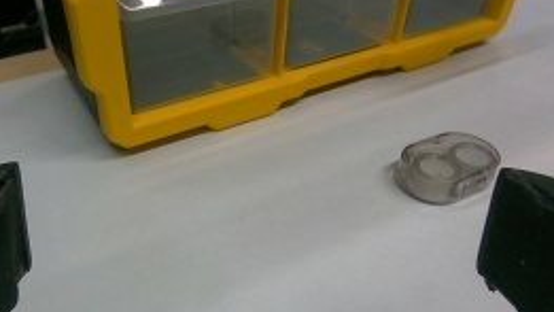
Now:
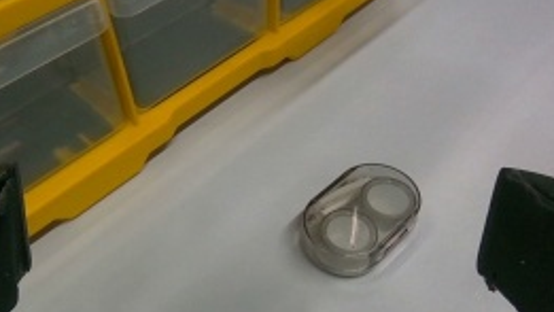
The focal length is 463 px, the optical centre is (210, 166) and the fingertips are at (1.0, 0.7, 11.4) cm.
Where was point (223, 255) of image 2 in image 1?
[330, 173]
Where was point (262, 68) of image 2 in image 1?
[378, 69]
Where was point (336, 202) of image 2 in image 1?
[429, 150]
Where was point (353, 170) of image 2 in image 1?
[446, 135]
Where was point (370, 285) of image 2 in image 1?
[448, 212]
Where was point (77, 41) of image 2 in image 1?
out of view
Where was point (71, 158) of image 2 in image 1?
[223, 86]
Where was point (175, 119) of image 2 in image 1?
[307, 82]
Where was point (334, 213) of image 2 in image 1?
[427, 155]
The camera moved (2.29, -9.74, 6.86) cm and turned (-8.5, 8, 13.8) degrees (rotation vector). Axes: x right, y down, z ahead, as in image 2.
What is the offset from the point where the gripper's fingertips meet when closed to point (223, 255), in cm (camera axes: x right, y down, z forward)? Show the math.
Same point in image 1: (330, 173)
Lens distortion: small
With the camera's turn undone = (330, 173) rotated by (8.5, -8, -13.8) degrees = (255, 84)
Disparity in y = 84 - 255 = -171 px
Pixels from centre = 84 - 166 = -82 px
Depth = (focal length · move down - pixels from centre · move ahead) / disparity = (463 · (-9.74) - (-82) · 6.86) / (-171) = (-4509.62 - (-562.52)) / (-171) = -3947.1 / (-171) = 23.1 cm
Right of the camera = (x - centre x) · depth / focal length = (223 - 210) · 23.1 / 463 = 0.6 cm
Down from the camera = (y - centre y) · depth / focal length = (255 - 166) · 23.1 / 463 = 4.4 cm
Offset = (right, down, depth) - fingertips = (0.6, 4.4, 23.1) - (1.0, 0.7, 11.4) = (-0.4, 3.7, 11.7) cm
Is that point where the fingertips would close? no
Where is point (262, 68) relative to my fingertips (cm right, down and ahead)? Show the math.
Same point in image 1: (378, 69)
Lens distortion: small
With the camera's turn undone = (378, 69) rotated by (8.5, -8, -13.8) degrees = (279, -31)
Disparity in y = -31 - 68 = -99 px
Pixels from centre = -31 - 166 = -197 px
Depth = (focal length · move down - pixels from centre · move ahead) / disparity = (463 · (-9.74) - (-197) · 6.86) / (-99) = (-4509.62 - (-1351.42)) / (-99) = -3158.2 / (-99) = 31.9 cm
Right of the camera = (x - centre x) · depth / focal length = (262 - 210) · 31.9 / 463 = 3.6 cm
Down from the camera = (y - centre y) · depth / focal length = (68 - 166) · 31.9 / 463 = -6.8 cm
Offset = (right, down, depth) - fingertips = (3.6, -6.8, 31.9) - (1.0, 0.7, 11.4) = (2.6, -7.5, 20.5) cm
Is that point where the fingertips would close? no
